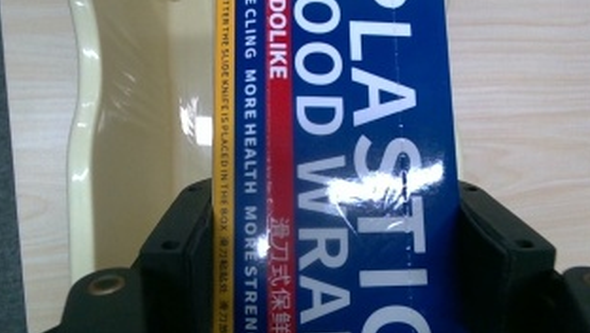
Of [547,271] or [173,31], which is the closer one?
[547,271]

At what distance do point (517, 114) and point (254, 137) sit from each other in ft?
1.111

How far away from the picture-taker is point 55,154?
0.306 meters

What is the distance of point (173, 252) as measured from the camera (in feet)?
0.224

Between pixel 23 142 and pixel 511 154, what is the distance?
394 millimetres

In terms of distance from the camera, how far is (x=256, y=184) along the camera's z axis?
86 mm

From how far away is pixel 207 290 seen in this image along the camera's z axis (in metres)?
0.079

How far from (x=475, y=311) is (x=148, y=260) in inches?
2.53

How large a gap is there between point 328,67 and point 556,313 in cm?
6.4

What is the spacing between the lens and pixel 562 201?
1.184 feet

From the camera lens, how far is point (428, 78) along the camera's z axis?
9.5 centimetres

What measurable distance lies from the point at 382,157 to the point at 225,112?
3.6cm

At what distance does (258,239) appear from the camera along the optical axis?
8.4 cm

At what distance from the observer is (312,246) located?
0.085 metres

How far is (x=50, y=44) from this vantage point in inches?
12.06

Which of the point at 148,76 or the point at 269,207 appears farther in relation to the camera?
the point at 148,76

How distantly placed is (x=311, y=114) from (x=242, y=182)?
0.021 m

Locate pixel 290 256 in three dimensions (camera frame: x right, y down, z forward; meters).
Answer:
(-0.001, 0.019, 0.084)

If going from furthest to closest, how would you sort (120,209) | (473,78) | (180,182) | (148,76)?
(473,78) > (180,182) > (148,76) > (120,209)

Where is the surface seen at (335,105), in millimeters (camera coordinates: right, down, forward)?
(9, -14, 91)

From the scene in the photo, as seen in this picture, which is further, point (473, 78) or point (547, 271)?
point (473, 78)

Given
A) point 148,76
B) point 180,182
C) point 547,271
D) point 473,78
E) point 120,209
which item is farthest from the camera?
point 473,78

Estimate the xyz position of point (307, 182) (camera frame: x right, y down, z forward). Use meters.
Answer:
(0.003, 0.003, 0.087)
